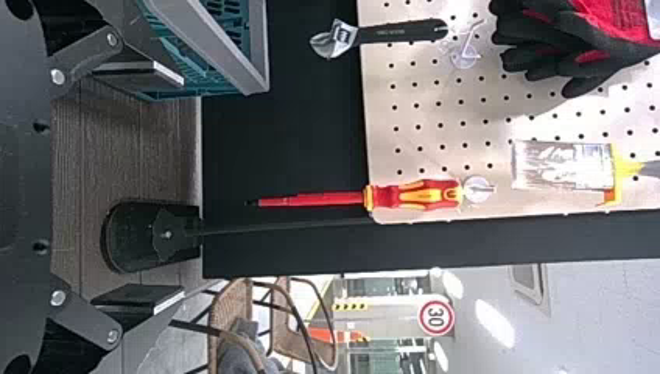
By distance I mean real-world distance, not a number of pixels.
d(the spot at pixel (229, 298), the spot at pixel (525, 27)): 1307 mm
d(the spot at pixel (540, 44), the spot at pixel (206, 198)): 485 mm
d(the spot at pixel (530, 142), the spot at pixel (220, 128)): 426 mm
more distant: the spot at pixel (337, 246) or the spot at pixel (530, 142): the spot at pixel (337, 246)
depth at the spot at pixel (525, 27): 347 mm
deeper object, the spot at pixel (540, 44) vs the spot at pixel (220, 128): the spot at pixel (220, 128)
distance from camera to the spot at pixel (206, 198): 525 mm
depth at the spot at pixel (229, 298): 1327 mm
